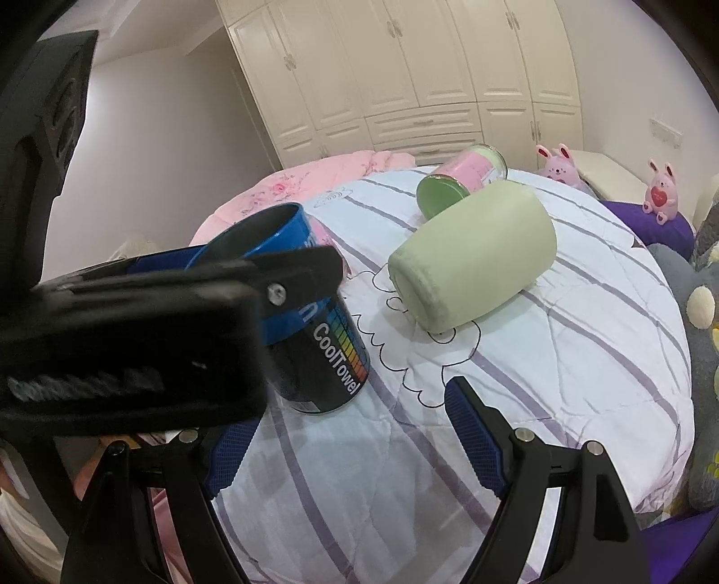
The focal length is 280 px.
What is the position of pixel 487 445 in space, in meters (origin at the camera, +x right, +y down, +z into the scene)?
(0.041, 0.042, 0.071)

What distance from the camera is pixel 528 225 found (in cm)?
13.9

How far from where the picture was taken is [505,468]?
60mm

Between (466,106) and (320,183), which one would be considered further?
(466,106)

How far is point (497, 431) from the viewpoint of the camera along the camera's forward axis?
0.07 m

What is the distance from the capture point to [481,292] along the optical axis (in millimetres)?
147

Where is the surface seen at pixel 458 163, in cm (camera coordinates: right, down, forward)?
(10.7, -14.8, 24.2)

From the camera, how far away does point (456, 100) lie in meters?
1.33

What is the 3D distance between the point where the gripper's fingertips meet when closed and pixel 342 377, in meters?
0.02

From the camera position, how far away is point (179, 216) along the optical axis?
6.831 ft

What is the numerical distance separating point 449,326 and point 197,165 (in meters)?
2.95

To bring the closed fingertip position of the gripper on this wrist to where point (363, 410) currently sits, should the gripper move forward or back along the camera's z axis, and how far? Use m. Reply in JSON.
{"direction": "forward", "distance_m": 0.024}

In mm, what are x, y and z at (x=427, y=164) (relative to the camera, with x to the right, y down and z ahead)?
(519, -1020, 1733)

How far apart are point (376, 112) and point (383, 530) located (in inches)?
80.65

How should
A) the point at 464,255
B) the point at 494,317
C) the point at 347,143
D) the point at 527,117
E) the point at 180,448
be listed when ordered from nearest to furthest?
the point at 180,448, the point at 464,255, the point at 494,317, the point at 527,117, the point at 347,143

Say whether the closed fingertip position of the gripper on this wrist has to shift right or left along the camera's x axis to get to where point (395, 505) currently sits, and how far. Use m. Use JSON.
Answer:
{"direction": "right", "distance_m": 0.018}

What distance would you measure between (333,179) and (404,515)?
120.5 cm

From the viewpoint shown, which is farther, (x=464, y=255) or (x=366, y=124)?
(x=366, y=124)

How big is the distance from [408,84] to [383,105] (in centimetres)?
23.7

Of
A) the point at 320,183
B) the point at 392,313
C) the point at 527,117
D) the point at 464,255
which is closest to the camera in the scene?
the point at 464,255

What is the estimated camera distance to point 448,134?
152.8 centimetres

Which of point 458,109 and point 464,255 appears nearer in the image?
point 464,255

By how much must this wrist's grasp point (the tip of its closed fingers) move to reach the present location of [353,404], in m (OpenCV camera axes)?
(-0.001, 0.020, 0.029)

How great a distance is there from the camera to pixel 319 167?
1314mm

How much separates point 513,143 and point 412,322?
194.3cm

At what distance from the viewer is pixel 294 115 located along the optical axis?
66.49 inches

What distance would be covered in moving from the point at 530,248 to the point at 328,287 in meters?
0.13
